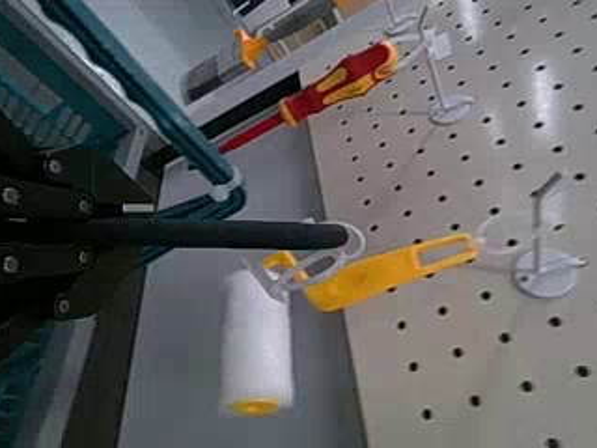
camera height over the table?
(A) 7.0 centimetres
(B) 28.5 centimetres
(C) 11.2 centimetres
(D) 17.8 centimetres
(B)
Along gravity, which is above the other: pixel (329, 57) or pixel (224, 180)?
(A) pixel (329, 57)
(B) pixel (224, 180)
(B)
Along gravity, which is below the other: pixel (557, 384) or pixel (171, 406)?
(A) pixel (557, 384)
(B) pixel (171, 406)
(B)
